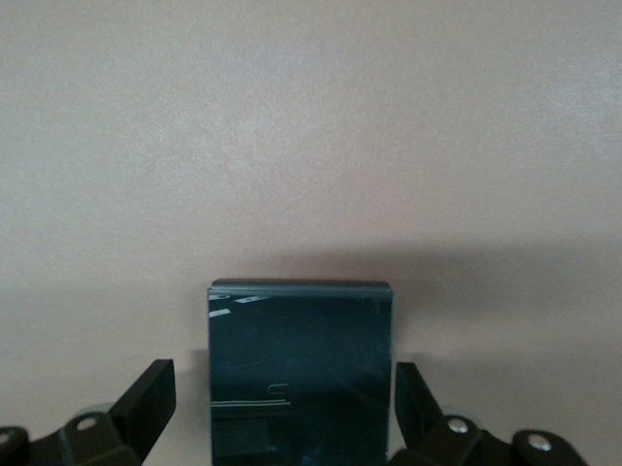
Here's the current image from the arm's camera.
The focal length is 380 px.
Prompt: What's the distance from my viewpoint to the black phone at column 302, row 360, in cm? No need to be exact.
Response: 15cm from the camera.

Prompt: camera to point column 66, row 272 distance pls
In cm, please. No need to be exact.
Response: Around 16cm.

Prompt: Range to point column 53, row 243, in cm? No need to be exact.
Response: I'd estimate 16cm.

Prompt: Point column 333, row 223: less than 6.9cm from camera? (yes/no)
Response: no

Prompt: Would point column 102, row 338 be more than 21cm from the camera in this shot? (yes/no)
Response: no

